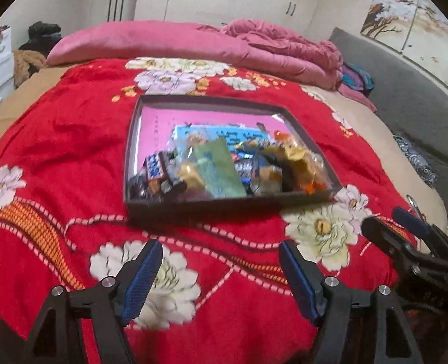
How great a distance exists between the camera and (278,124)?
0.38 meters

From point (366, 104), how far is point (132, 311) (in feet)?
5.69

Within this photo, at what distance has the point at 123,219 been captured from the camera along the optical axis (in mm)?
182

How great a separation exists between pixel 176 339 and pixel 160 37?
0.77 metres

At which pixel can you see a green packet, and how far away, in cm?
[220,167], 22.7 cm

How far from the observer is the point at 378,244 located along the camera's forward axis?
112mm

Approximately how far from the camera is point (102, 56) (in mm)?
470

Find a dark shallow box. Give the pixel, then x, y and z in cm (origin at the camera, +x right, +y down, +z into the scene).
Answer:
(137,106), at (-14.2, -12.6, 28.7)

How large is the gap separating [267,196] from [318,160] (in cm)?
13.4

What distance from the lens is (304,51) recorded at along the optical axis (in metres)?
0.78

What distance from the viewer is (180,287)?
0.15 metres

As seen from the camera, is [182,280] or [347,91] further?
[347,91]

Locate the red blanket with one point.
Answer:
[52,150]

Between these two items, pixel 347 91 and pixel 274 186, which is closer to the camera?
pixel 274 186

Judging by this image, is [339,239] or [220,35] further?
[220,35]

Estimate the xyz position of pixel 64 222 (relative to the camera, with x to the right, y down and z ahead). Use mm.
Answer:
(-162, 38, 146)

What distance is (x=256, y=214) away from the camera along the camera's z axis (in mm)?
235

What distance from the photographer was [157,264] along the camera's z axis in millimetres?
101

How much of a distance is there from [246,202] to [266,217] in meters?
0.04

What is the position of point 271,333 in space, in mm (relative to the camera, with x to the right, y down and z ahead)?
(47, 146, 143)
